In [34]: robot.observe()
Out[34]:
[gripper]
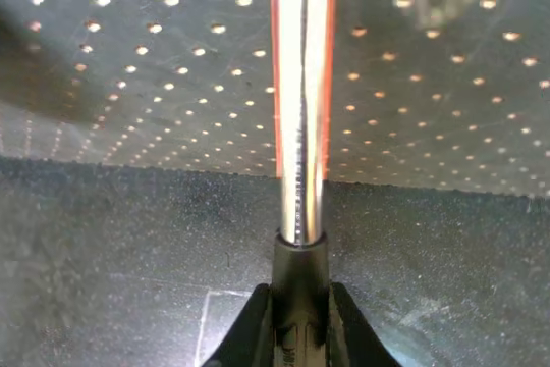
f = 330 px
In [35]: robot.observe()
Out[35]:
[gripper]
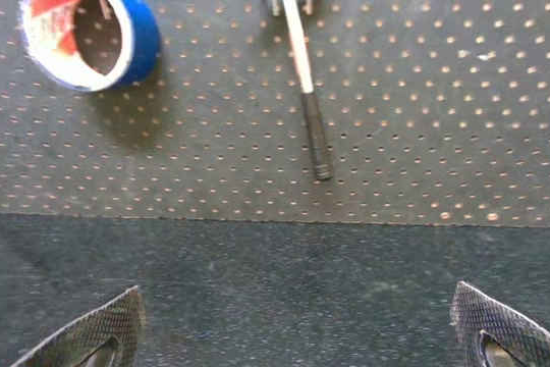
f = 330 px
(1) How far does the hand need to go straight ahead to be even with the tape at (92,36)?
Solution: 10.5 in.
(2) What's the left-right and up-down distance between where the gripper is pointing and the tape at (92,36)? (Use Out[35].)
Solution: 7.9 in to the left, 2.0 in up.
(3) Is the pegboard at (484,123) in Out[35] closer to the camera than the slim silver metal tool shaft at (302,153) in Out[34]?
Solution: No.
